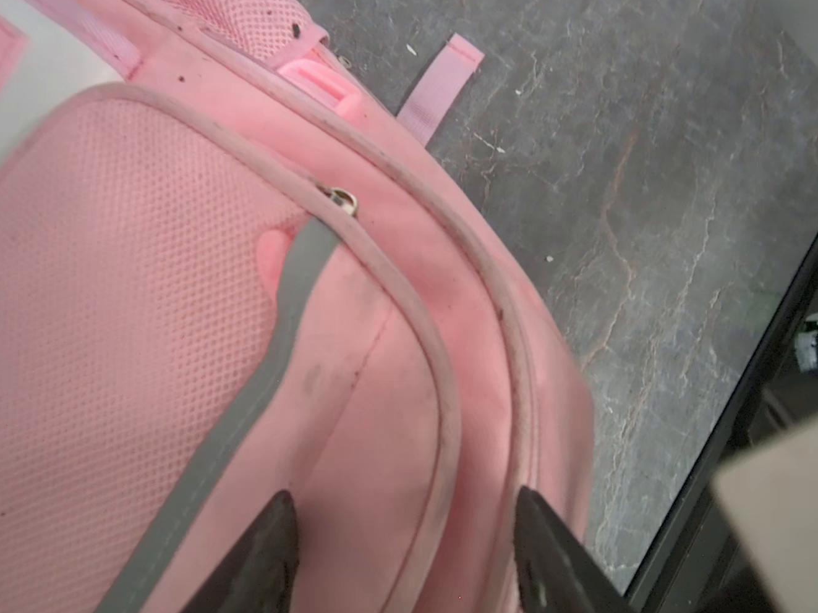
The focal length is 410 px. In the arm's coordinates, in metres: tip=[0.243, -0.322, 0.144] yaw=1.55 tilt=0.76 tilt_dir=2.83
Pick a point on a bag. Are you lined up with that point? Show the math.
Bag: at (176, 298)
Going straight down, the gripper lands at: (403, 508)
Error right in the picture ≈ -0.059 m
Error up in the picture ≈ 0.049 m
Picture right, in the arm's axes = (cos(yaw), sin(yaw)) = (cos(1.55), sin(1.55)) = (0.021, 1.000)
Picture up, in the arm's axes = (-sin(yaw), cos(yaw)) = (-1.000, 0.021)
Move = error right · picture right + error up · picture up = -0.059 · (0.021, 1.000) + 0.049 · (-1.000, 0.021) = (-0.050, -0.058) m
New position = tip + move = (0.243, -0.322) + (-0.050, -0.058) = (0.193, -0.380) m
Distance to move = √((-0.050)² + (-0.058)²) = 0.077 m
Lined up (within 0.02 m)? 0.077 ≥ 0.02, so no
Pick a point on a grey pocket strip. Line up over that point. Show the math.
Grey pocket strip: at (180, 516)
Going straight down, the gripper lands at: (403, 508)
Error right in the picture ≈ -0.051 m
Error up in the picture ≈ -0.003 m
Picture right, in the arm's axes = (cos(yaw), sin(yaw)) = (cos(1.55), sin(1.55)) = (0.021, 1.000)
Picture up, in the arm's axes = (-sin(yaw), cos(yaw)) = (-1.000, 0.021)
Move = error right · picture right + error up · picture up = -0.051 · (0.021, 1.000) + (-0.003) · (-1.000, 0.021) = (0.002, -0.051) m
New position = tip + move = (0.243, -0.322) + (0.002, -0.051) = (0.245, -0.373) m
Distance to move = √(0.002² + (-0.051)²) = 0.051 m
Lined up before moving (within 0.02 m)? 0.051 ≥ 0.02, so no
